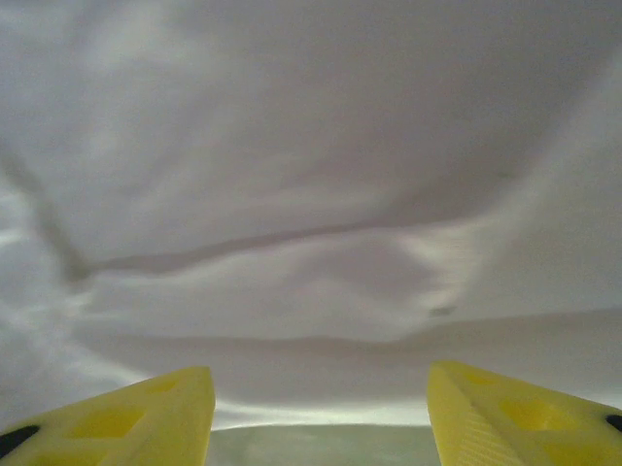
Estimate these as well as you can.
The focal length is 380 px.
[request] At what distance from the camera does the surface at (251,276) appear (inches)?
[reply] 6.4 in
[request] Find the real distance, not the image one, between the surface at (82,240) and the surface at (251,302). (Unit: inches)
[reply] 4.1 in
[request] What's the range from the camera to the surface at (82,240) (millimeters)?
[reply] 201 mm
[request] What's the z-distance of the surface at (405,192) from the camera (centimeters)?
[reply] 12.4 cm
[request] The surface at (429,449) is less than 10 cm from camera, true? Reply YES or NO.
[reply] NO
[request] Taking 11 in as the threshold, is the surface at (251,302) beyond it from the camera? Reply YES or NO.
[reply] NO
